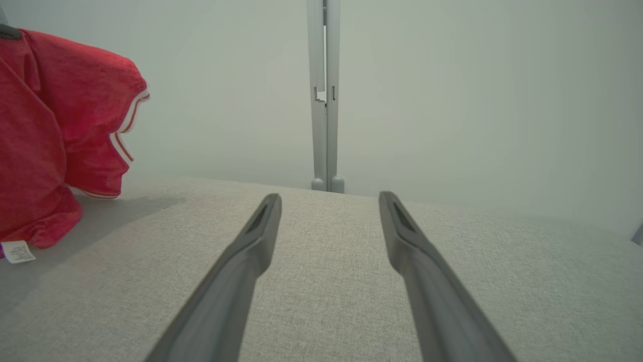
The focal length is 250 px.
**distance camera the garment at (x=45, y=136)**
about 26.6 cm

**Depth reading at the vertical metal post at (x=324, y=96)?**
about 62.3 cm

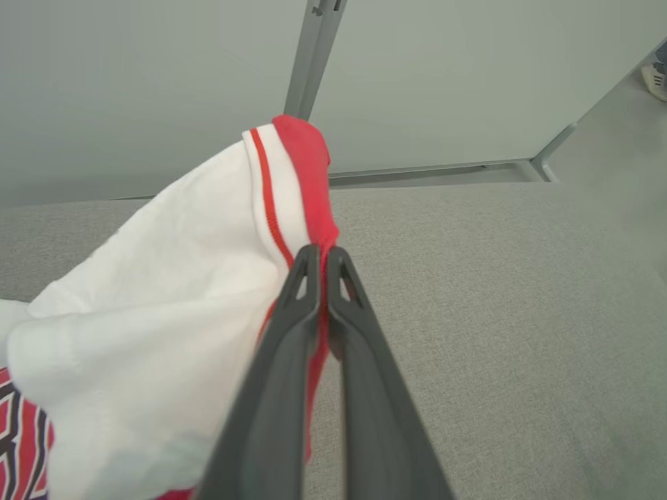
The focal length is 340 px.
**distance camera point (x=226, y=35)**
about 43.9 cm

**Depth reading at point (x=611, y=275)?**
about 51.8 cm

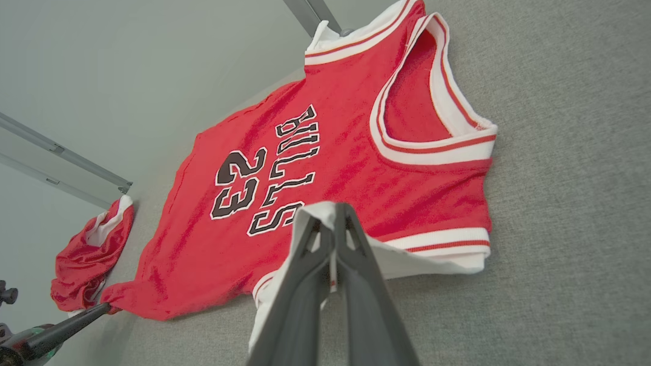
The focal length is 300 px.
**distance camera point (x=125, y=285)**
about 35.8 cm

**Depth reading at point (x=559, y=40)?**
about 20.2 cm

